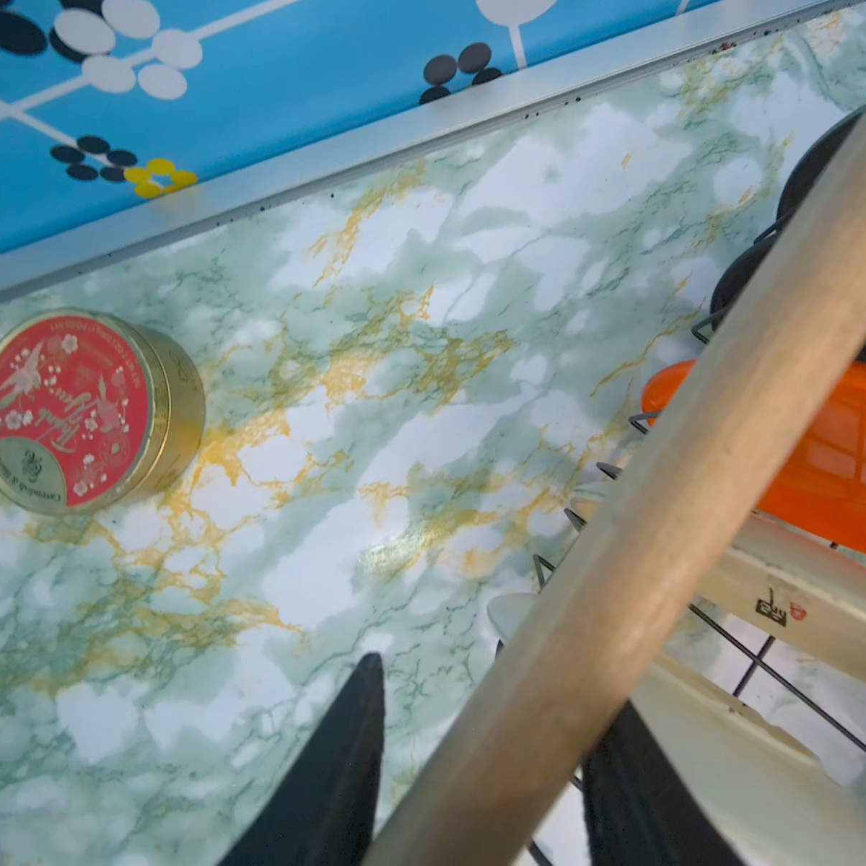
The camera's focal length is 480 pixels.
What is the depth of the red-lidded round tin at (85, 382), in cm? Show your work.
Real size: about 9.4 cm
Opposite edges: (79, 310), (96, 509)
Apparent size = sqrt((96 - 79)^2 + (509 - 310)^2) = 200 px
Distance = focal length * real size / apparent size = 480 * 9.4 / 200 = 22.6 cm
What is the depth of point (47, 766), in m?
0.271
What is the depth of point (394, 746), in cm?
26.2
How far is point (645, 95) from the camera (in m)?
0.277
